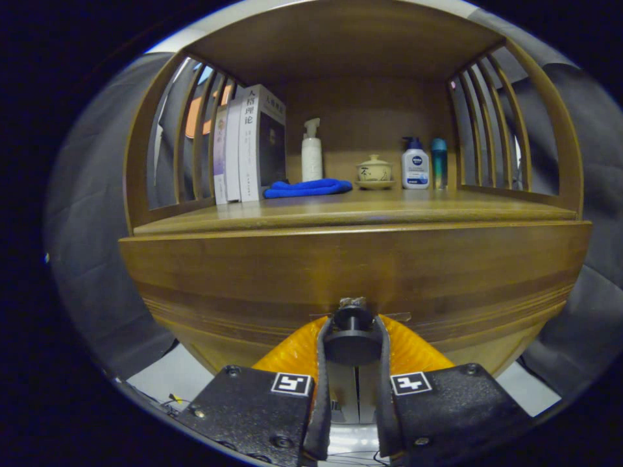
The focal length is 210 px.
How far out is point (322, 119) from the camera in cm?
43.3

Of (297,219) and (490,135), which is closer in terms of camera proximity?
(297,219)

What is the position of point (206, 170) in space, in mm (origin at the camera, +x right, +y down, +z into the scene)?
(-210, -135, 349)

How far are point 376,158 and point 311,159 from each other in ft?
0.438

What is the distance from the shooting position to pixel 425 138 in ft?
1.283

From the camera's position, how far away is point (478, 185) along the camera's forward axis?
30.5 centimetres

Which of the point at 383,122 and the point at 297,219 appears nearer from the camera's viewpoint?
the point at 297,219

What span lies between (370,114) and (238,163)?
32.6 cm

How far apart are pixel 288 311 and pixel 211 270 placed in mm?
72

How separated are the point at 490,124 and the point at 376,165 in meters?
0.260

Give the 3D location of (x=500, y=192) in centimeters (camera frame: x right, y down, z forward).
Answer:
(30.9, -8.3, 23.6)

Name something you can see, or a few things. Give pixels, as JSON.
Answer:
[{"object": "dark round knob", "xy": [352, 332]}]

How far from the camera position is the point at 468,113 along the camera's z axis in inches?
10.79

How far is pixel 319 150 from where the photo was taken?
41.4 cm

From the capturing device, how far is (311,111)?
0.433m

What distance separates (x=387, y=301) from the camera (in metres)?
0.131

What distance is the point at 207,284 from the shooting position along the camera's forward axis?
6.32 inches

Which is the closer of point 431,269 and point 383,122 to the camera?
point 431,269
